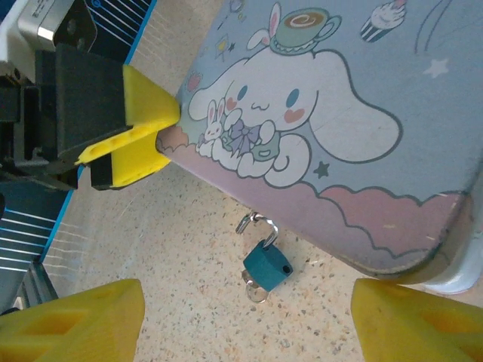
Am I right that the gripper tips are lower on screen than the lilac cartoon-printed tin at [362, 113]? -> Yes.
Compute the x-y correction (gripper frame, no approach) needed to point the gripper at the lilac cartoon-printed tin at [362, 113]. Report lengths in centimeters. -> The gripper should go 3.6 centimeters to the right and 5.1 centimeters up.
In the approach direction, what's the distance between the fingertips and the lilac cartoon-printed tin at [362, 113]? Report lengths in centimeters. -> Approximately 2.4 centimeters.
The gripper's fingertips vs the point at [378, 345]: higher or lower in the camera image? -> The gripper's fingertips are higher in the camera image.
